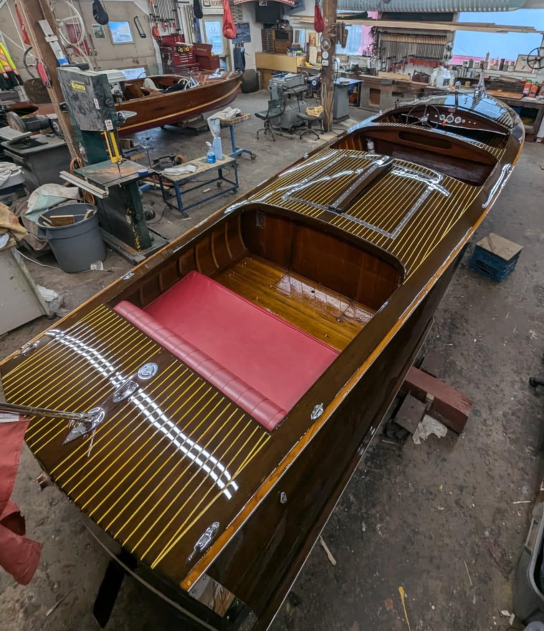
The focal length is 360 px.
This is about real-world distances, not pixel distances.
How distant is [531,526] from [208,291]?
2.13 meters

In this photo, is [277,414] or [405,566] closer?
[277,414]

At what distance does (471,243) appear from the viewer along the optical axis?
3922 mm

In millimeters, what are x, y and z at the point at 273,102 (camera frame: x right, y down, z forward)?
(29, -3717, 6305)

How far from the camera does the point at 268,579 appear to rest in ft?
4.44

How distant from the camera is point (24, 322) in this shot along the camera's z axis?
116 inches

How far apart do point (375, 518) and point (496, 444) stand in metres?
0.91

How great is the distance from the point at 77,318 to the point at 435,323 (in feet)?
8.47

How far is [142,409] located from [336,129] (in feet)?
23.3

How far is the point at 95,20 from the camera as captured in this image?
745 centimetres

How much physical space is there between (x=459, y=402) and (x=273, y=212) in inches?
66.8

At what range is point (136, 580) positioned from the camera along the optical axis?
138 centimetres

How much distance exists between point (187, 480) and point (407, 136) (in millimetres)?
3662

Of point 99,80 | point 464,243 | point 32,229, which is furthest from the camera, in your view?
point 32,229

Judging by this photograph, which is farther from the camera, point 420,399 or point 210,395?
point 420,399

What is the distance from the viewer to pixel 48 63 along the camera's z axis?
343cm

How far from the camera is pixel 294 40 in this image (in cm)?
912

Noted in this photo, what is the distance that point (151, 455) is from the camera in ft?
4.13

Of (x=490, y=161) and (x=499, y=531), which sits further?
(x=490, y=161)

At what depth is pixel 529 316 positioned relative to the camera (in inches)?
119

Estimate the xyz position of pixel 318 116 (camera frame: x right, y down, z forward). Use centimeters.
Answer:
(86, -365, 662)

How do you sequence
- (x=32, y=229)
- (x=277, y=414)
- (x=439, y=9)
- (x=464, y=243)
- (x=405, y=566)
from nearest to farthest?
(x=277, y=414) → (x=405, y=566) → (x=464, y=243) → (x=32, y=229) → (x=439, y=9)

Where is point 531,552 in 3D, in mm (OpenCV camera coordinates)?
(1153, 1055, 1607)
